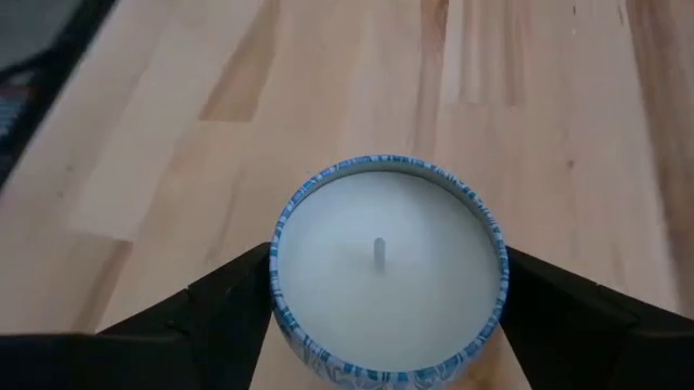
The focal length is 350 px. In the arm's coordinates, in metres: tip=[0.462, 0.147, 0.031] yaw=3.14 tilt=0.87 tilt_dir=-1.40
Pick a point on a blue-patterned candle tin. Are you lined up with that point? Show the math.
Blue-patterned candle tin: at (385, 260)
Going straight down, the gripper lands at: (387, 254)
Error right in the picture ≈ 0.000 m
Error up in the picture ≈ -0.006 m
Picture right, in the arm's axes = (cos(yaw), sin(yaw)) = (cos(3.14), sin(3.14)) = (-1.000, 0.002)
Picture up, in the arm's axes = (-sin(yaw), cos(yaw)) = (-0.002, -1.000)
Move = error right * picture right + error up * picture up = 0.000 * (-1.000, 0.002) + (-0.006) * (-0.002, -1.000) = (0.000, 0.006) m
Target = tip + move = (0.462, 0.147) + (0.000, 0.006) = (0.462, 0.153) m
Length of the move = sqrt(0.000^2 + 0.006^2) = 0.006 m
Lined up (within 0.02 m)? 0.006 < 0.02, so yes
